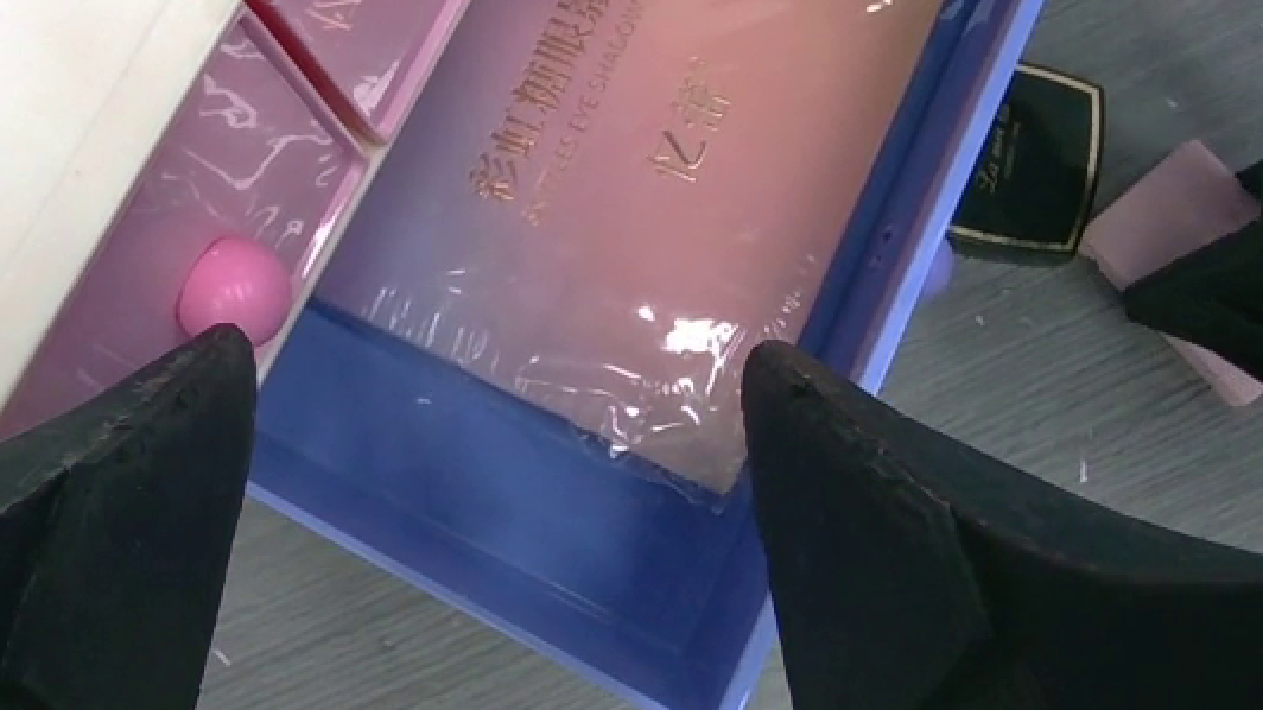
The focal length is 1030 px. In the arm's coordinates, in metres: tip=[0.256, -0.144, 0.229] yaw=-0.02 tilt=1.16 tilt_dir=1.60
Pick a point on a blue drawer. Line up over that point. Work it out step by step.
Blue drawer: at (454, 487)
Going straight down, the gripper lands at: (547, 436)
Offset right in the image ≈ -0.025 m
Offset up in the image ≈ -0.013 m
Image right, in the arm's axes = (cos(yaw), sin(yaw)) = (cos(-0.02), sin(-0.02)) = (1.000, -0.020)
Image up, in the arm's axes = (-sin(yaw), cos(yaw)) = (0.020, 1.000)
Move = offset right · image right + offset up · image up = -0.025 · (1.000, -0.020) + (-0.013) · (0.020, 1.000) = (-0.025, -0.012) m
New position = tip + move = (0.256, -0.144) + (-0.025, -0.012) = (0.231, -0.156) m
Distance to move = √((-0.025)² + (-0.012)²) = 0.028 m
Lined up to begin with (within 0.02 m)? 0.028 ≥ 0.02, so no
